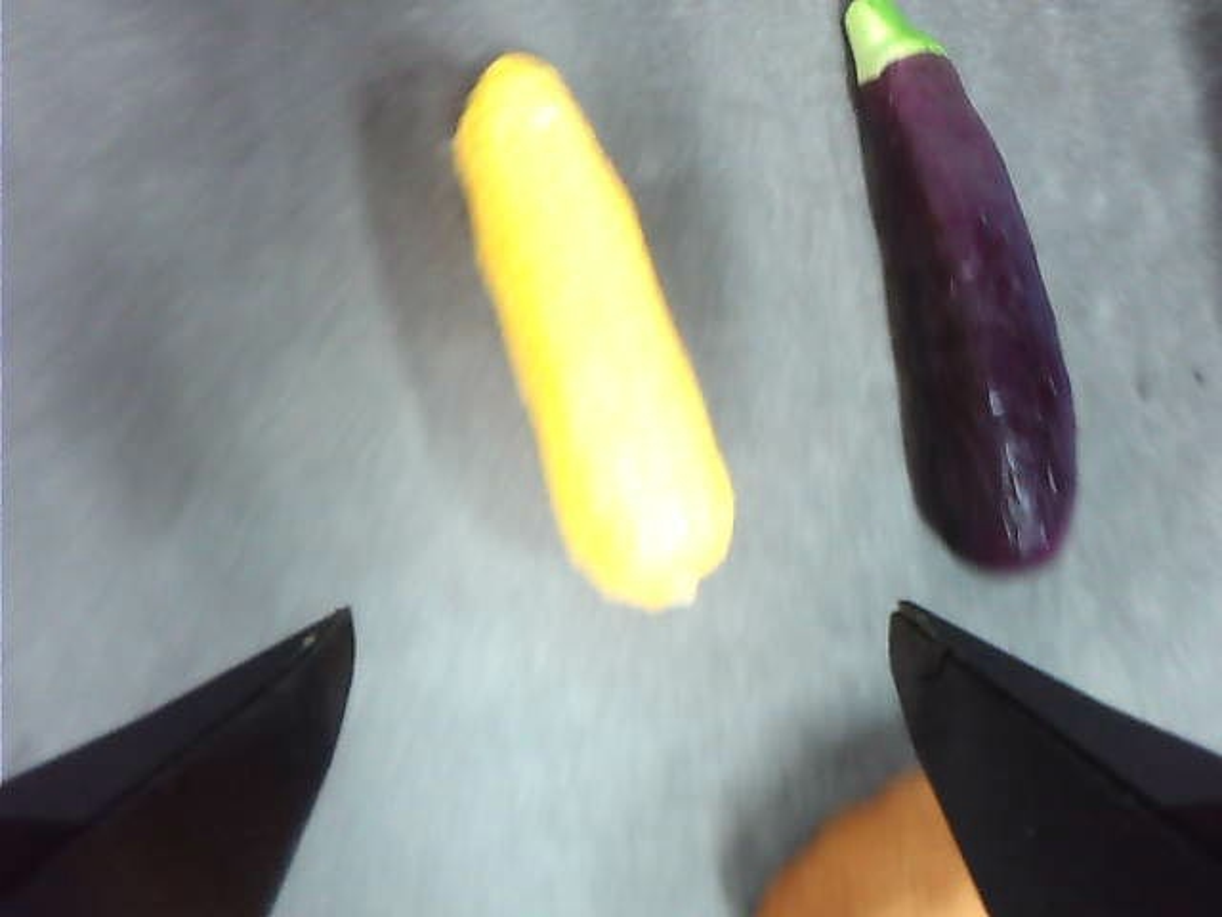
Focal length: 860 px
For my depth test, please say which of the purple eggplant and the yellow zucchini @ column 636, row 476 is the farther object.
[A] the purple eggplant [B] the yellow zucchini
[A] the purple eggplant
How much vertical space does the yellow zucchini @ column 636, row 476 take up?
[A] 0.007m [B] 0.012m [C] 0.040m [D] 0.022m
[C] 0.040m
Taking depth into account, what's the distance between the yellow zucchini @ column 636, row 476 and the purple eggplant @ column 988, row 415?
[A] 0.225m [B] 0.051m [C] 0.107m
[C] 0.107m
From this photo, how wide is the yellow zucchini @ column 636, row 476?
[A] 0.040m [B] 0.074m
[A] 0.040m
